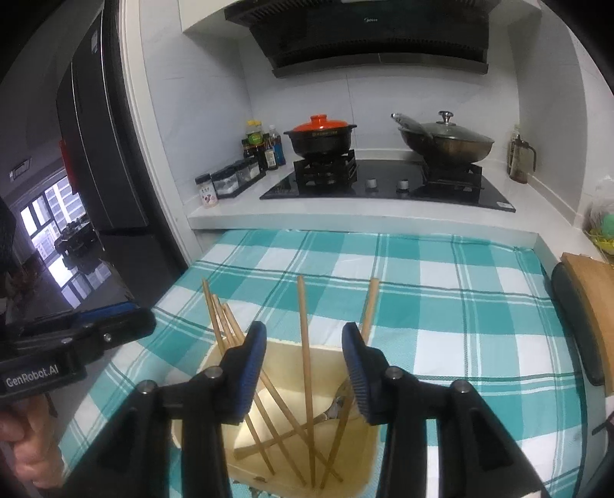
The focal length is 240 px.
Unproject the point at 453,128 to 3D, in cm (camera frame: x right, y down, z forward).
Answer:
(43.9, -39.7, 49.7)

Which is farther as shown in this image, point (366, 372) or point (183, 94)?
point (183, 94)

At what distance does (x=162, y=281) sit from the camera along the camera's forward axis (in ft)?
3.130

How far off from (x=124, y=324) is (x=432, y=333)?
1.186 feet

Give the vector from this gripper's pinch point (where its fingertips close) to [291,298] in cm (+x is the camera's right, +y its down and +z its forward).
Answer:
(-2.2, 2.3, 28.7)

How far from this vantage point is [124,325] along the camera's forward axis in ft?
0.360

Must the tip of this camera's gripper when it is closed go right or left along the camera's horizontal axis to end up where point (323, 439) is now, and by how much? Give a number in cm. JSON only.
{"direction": "right", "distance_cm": 2.2}

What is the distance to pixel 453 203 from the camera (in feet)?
1.607

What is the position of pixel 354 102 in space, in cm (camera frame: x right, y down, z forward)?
(21.8, -68.6, 80.1)

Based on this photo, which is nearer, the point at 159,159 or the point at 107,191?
the point at 159,159

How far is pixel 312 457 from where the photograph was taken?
19.3 cm

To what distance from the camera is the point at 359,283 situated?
0.414 m

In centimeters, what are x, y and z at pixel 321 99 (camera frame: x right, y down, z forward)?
(7.9, -72.2, 83.8)

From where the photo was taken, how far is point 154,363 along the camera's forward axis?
13.06 inches

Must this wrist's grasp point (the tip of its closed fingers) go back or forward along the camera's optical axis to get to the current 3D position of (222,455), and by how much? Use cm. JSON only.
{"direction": "back", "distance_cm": 8.7}

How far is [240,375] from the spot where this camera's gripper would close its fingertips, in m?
0.062

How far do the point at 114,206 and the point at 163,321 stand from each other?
30.25 inches

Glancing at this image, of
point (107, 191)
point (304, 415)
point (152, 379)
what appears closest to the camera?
point (304, 415)

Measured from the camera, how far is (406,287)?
1.258 ft

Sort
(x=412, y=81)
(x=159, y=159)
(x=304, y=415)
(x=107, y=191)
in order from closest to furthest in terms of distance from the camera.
(x=304, y=415) < (x=159, y=159) < (x=412, y=81) < (x=107, y=191)

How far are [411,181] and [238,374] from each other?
722 millimetres

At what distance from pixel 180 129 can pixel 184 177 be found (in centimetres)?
17.1

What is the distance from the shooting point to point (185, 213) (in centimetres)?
70.6

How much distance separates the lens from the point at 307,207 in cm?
58.8

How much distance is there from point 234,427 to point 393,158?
1.030 meters

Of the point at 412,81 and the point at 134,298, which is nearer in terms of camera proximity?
the point at 412,81

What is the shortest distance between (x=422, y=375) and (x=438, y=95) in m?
0.997
